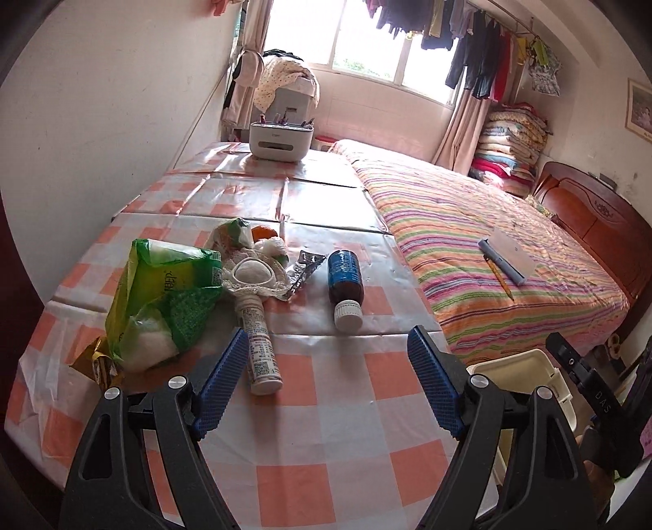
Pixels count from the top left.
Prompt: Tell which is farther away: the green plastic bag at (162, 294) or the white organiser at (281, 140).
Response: the white organiser

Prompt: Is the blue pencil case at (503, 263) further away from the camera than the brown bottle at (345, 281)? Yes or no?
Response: yes

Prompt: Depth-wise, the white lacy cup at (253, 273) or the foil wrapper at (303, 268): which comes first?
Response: the white lacy cup

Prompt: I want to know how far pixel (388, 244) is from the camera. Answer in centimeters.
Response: 45.7 cm

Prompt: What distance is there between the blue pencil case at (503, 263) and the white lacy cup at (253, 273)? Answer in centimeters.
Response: 51.4 cm

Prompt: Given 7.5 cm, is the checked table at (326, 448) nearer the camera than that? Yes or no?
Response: no

